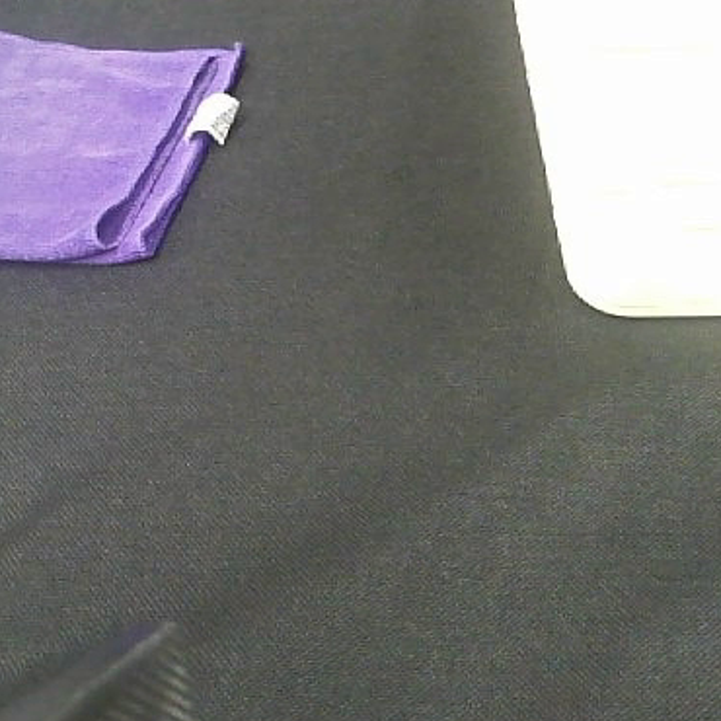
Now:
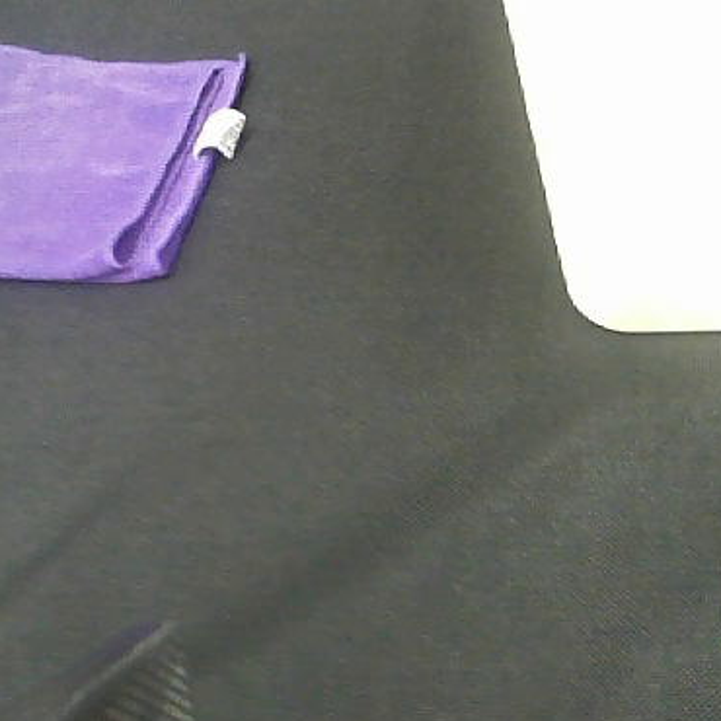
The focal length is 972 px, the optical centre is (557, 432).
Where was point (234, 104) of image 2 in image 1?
[228, 90]
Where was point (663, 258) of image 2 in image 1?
[667, 231]
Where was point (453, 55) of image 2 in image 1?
[453, 47]
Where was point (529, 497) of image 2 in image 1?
[522, 483]
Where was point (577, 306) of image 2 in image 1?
[577, 292]
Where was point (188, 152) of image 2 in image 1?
[179, 136]
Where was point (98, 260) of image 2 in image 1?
[81, 240]
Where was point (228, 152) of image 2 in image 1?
[220, 137]
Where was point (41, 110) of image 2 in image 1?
[31, 94]
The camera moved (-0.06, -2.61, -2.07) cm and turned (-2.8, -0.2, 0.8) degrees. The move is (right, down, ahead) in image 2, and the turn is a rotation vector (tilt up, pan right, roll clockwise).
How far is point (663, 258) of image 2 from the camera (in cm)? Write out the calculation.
Same point in image 1: (667, 231)
Lens distortion: small
Without the rotation = (667, 231) rotated by (2.8, 0.2, -0.8) degrees = (669, 179)
Shift in y = 179 - 258 = -79 px
Pixels from centre = 179 - 432 = -253 px
Depth = (focal length * move down - pixels from centre * move ahead) / shift = (972 * (-2.61) - (-253) * (-2.07)) / (-79) = (-2536.92 - 523.71) / (-79) = -3060.63 / (-79) = 38.7 cm
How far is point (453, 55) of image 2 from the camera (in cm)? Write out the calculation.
Same point in image 1: (453, 47)
Lens distortion: small
Without the rotation = (453, 47) rotated by (2.8, 0.2, -0.8) degrees = (448, -7)
Shift in y = -7 - 55 = -62 px
Pixels from centre = -7 - 432 = -439 px
Depth = (focal length * move down - pixels from centre * move ahead) / shift = (972 * (-2.61) - (-439) * (-2.07)) / (-62) = (-2536.92 - 908.73) / (-62) = -3445.65 / (-62) = 55.6 cm
